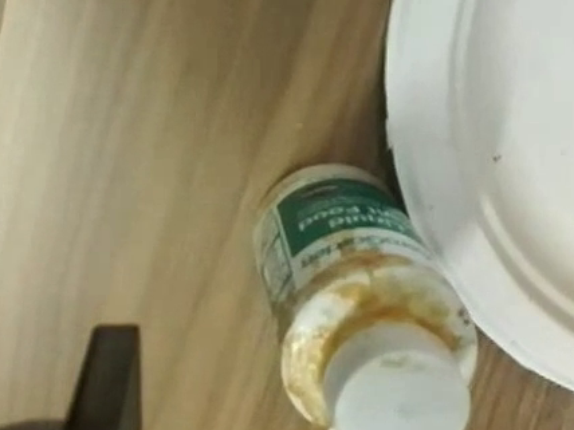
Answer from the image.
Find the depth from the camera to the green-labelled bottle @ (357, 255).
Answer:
20.9 cm
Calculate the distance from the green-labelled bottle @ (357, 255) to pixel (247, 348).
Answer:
8.9 cm
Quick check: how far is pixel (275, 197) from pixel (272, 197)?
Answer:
0.2 cm
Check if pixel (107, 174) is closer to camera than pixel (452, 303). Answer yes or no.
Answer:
No
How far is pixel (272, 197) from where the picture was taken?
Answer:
26.5 cm
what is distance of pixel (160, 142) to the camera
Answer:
26.3 cm
